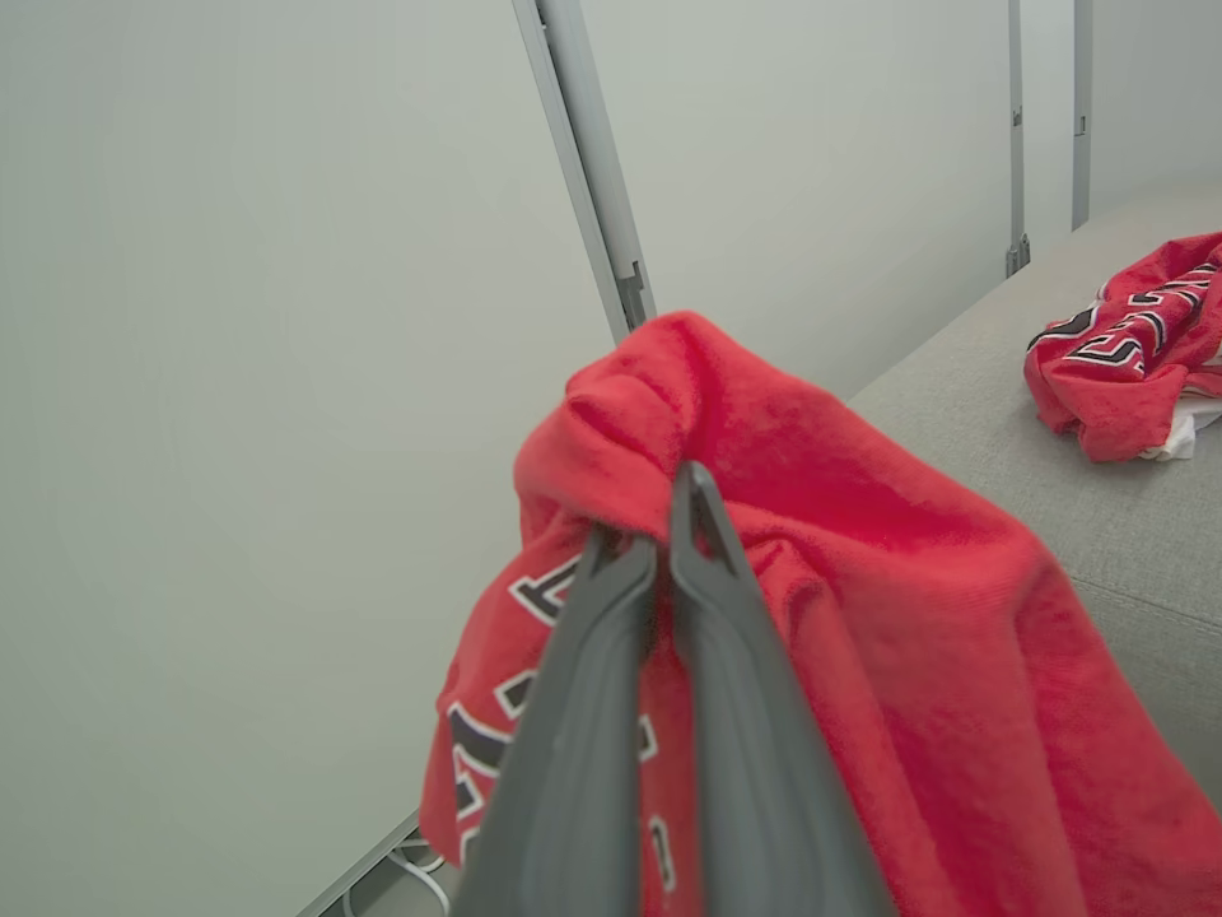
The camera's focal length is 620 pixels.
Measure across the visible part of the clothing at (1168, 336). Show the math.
True size ≈ 12.2 cm
Edge pixels: (1128, 268), (1216, 417)
Size in the image = √((1216 - 1128)² + (417 - 268)²) = 173 px
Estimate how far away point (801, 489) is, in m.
0.101
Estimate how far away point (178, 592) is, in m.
0.477
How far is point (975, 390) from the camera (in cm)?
54.7
